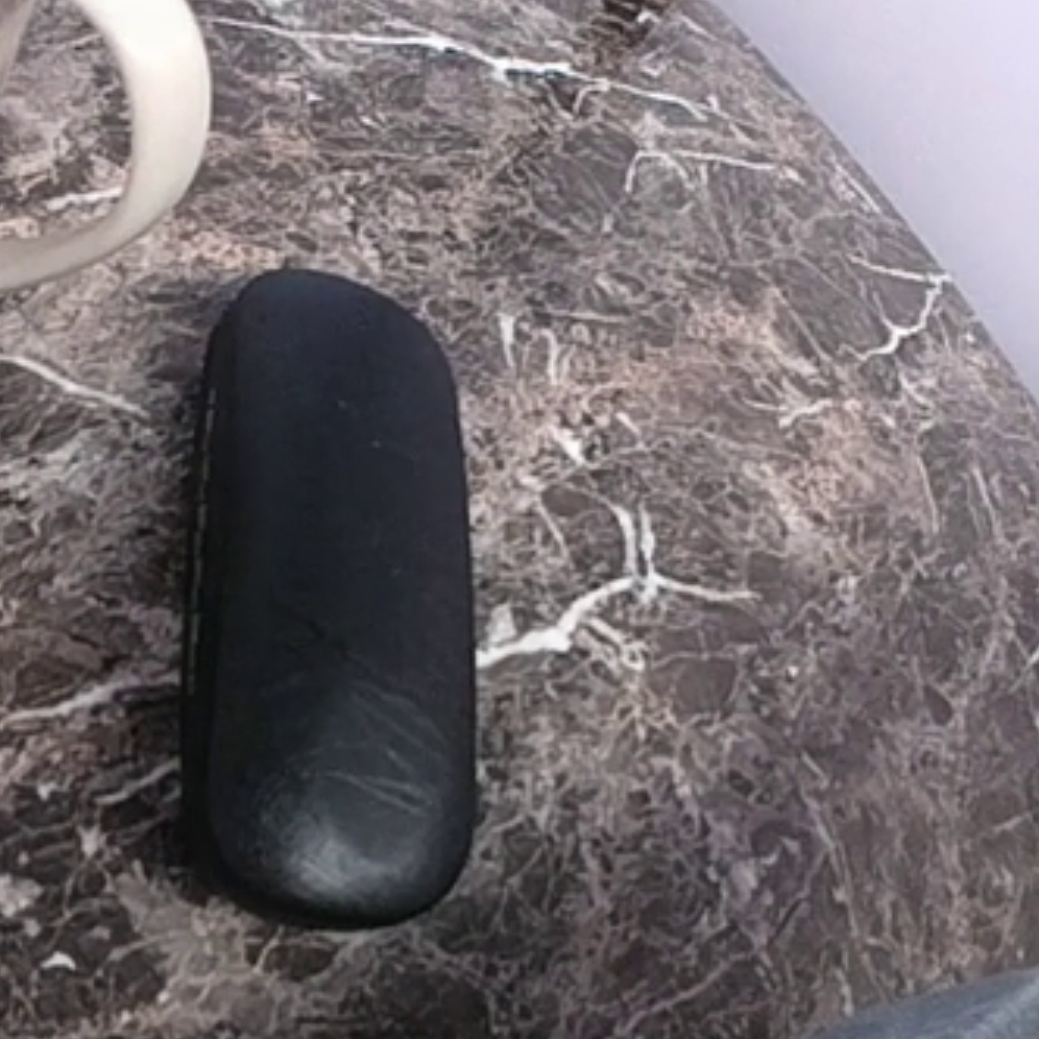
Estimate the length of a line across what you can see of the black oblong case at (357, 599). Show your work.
True size ~ 5.9 cm
Edge pixels: (192, 599), (470, 599)
Size in the image = 470 - 192 = 278 px
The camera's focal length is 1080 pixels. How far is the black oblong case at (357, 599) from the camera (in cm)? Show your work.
Distance = focal length * true size / size in the image = 1080 * 5.9 / 278 = 22.9 cm
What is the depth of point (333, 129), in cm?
33.8
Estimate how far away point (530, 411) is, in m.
0.318
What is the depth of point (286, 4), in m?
0.364
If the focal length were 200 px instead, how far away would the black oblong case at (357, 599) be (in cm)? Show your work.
Distance = focal length * true size / size in the image = 200 * 5.9 / 278 = 4.2 cm
